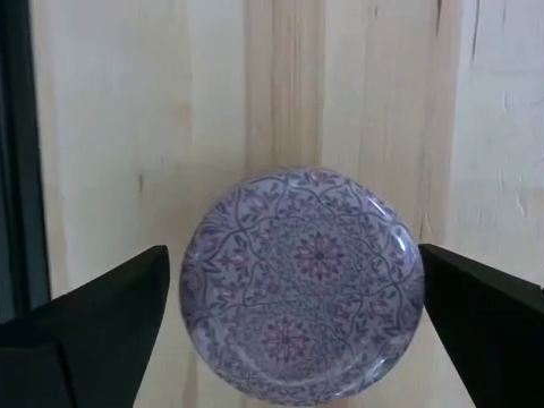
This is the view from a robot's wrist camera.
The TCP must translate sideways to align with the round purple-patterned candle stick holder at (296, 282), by 0.3 cm to the left.
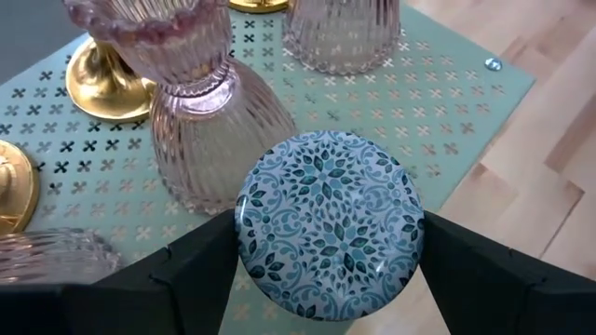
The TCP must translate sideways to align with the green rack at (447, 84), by 7.0 cm to the right.
